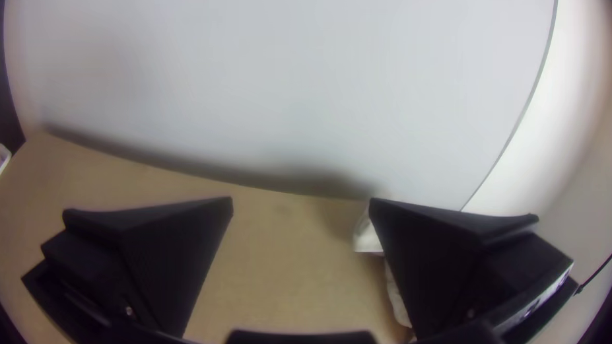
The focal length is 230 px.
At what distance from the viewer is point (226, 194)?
38.6 cm

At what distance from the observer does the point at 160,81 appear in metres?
0.38

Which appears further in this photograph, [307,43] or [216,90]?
[216,90]

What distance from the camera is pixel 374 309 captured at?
274mm

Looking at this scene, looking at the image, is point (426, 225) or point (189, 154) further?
point (189, 154)

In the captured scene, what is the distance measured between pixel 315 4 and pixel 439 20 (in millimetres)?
233

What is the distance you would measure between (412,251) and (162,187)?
0.42 metres

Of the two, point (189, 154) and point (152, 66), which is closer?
point (152, 66)

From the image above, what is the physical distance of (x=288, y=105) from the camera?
1.406 ft

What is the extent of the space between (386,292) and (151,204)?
40.8cm

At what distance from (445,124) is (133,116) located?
29.89 inches

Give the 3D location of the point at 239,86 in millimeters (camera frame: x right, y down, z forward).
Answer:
(-128, -163, 401)

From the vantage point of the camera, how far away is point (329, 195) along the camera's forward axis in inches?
23.56

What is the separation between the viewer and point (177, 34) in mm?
320

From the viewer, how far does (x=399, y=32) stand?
0.32m

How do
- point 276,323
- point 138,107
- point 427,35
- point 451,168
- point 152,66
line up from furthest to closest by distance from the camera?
point 451,168 → point 138,107 → point 152,66 → point 427,35 → point 276,323

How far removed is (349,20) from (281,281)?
1.381ft

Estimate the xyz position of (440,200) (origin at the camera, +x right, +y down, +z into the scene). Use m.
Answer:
(0.421, 0.100, 0.620)

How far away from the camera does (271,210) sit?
1.245 feet

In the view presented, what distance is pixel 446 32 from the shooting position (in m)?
0.31

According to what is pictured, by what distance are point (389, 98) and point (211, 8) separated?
380 millimetres

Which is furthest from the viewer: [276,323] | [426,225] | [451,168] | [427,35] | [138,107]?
[451,168]

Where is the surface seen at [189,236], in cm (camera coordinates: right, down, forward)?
(-4.1, 2.4, 7.0)
